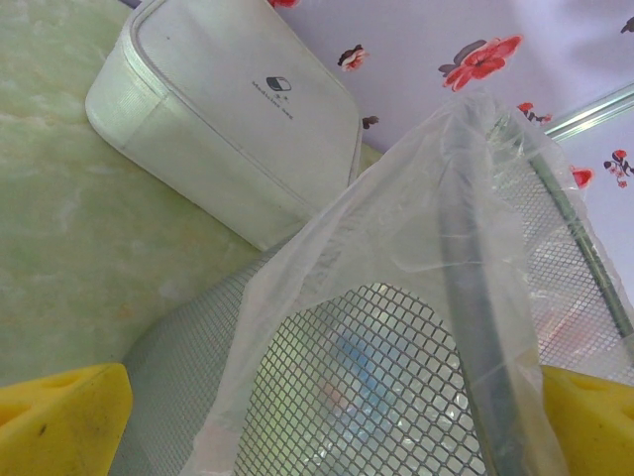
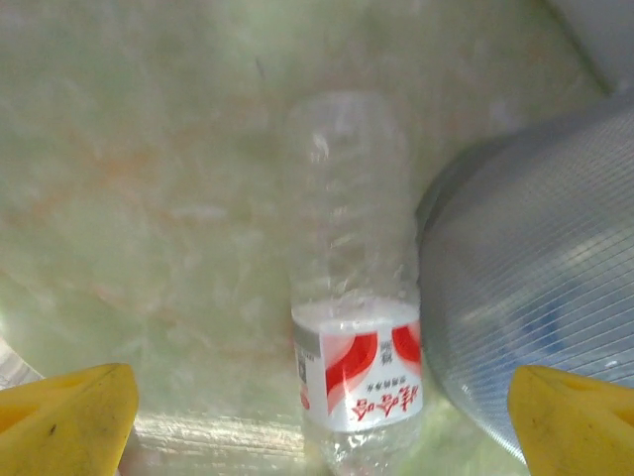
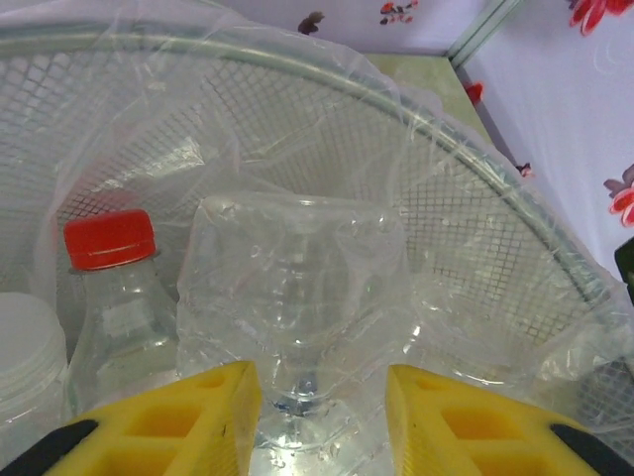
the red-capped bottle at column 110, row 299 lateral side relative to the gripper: left
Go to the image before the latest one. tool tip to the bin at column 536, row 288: 11.1 cm
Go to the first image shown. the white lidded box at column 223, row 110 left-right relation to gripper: left
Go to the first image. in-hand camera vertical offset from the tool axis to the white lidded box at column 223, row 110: up 0.6 cm
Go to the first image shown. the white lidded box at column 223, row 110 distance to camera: 32.7 cm
